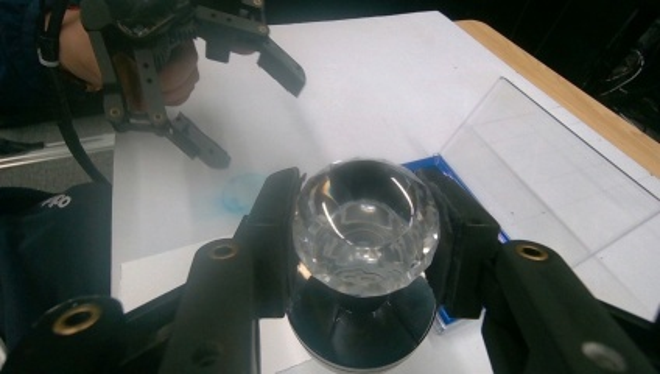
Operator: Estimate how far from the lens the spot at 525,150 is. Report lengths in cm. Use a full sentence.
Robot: Relative to the camera, the spot at 525,150 sits at a depth of 26.9 cm.
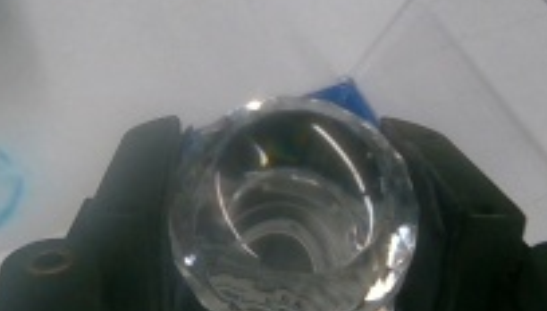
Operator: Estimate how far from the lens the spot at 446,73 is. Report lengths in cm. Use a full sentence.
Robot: Relative to the camera, the spot at 446,73 sits at a depth of 29.5 cm.
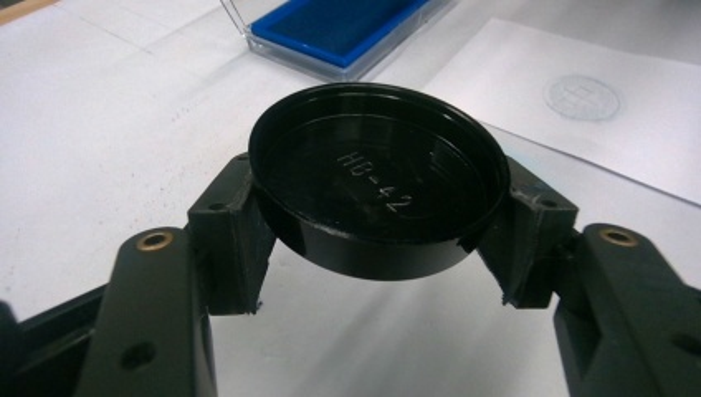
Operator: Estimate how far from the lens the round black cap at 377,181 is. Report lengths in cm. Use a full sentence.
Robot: Relative to the camera, the round black cap at 377,181 sits at a depth of 10.5 cm.
